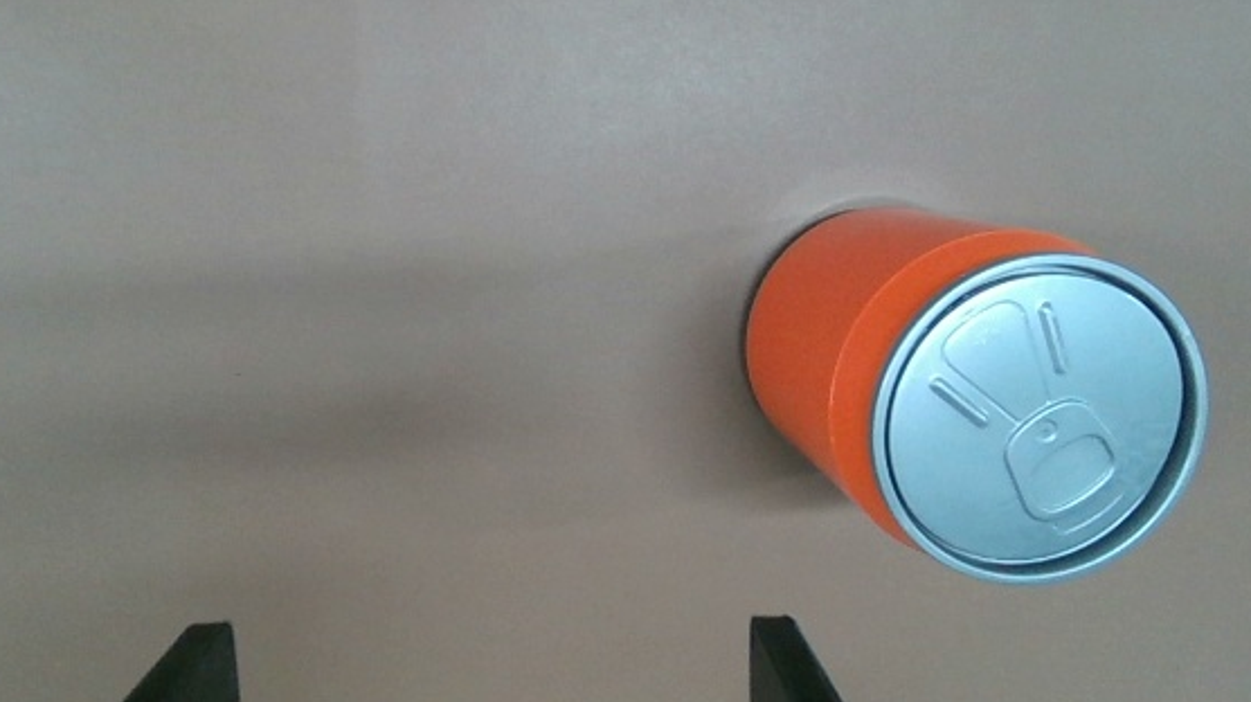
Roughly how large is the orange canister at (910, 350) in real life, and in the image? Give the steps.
Actual size ≈ 25.4 cm
Opposite edges: (765, 274), (1180, 491)
Size in pixels = √((1180 − 765)² + (491 − 274)²) = 468 px
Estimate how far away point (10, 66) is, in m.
0.563
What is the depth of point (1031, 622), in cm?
66.3
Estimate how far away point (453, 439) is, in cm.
62.0
